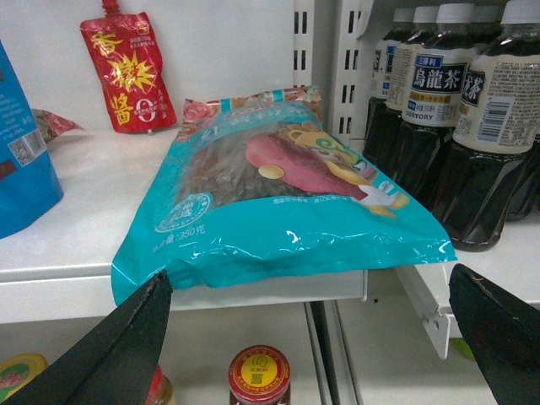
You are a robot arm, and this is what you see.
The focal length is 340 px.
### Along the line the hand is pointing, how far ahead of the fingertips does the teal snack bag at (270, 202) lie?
About 122 millimeters

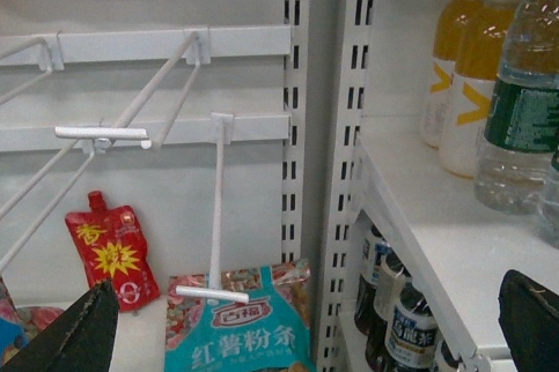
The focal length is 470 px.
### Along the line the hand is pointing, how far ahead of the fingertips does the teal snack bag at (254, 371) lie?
About 262 millimeters

